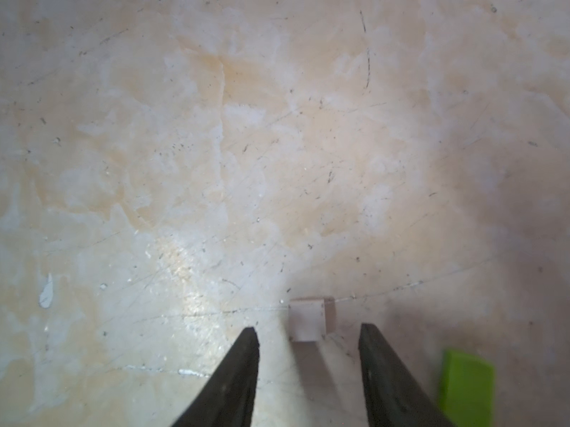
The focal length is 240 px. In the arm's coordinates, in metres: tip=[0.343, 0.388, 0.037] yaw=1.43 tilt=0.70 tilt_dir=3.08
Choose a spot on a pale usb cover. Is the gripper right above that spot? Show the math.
Pale usb cover: at (306, 314)
Where the gripper would land: (310, 333)
Gap right in the picture: about -0.001 m
Gap up in the picture: about 0.009 m
Picture right, in the arm's axes = (cos(yaw), sin(yaw)) = (cos(1.43), sin(1.43)) = (0.140, 0.990)
Picture up, in the arm's axes = (-sin(yaw), cos(yaw)) = (-0.990, 0.140)
Move = gap right * picture right + gap up * picture up = -0.001 * (0.140, 0.990) + 0.009 * (-0.990, 0.140) = (-0.009, 0.000) m
Target = tip + move = (0.343, 0.388) + (-0.009, 0.000) = (0.334, 0.388) m
Length of the move = sqrt((-0.009)^2 + 0.000^2) = 0.009 m
Lined up (within 0.02 m)? 0.009 < 0.02, so yes
